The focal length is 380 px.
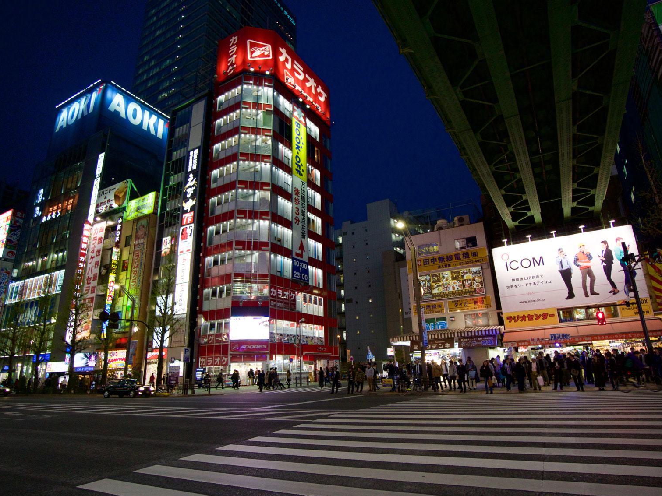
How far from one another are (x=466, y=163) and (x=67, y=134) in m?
73.6

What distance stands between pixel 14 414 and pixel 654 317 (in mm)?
39325

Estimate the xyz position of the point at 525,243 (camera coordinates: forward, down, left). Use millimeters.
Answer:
(32824, -478, -17500)

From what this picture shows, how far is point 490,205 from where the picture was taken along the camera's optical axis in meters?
38.6

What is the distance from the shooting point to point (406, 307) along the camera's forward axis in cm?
6496

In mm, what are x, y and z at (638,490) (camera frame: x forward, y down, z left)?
(3713, 2473, -3145)

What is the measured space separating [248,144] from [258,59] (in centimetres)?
1283

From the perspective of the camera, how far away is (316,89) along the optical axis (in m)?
58.8

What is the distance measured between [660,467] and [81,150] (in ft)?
254

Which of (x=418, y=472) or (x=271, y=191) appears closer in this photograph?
(x=418, y=472)

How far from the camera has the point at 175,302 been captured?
46.1 m

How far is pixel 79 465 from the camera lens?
22.0 feet

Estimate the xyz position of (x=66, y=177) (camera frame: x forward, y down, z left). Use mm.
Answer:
(64518, -11772, 43804)

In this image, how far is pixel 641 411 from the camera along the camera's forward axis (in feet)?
29.4

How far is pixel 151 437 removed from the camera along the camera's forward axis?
9199mm

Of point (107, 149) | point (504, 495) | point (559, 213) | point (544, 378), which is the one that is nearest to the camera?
point (504, 495)

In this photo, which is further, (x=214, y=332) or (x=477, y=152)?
(x=214, y=332)

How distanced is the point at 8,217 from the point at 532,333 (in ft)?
286

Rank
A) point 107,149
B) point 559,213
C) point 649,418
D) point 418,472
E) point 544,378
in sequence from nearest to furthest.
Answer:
point 418,472
point 649,418
point 544,378
point 559,213
point 107,149

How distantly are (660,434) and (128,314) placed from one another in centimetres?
5370

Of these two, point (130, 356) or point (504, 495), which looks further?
point (130, 356)

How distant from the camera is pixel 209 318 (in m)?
42.9

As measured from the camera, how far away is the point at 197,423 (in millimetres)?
11592
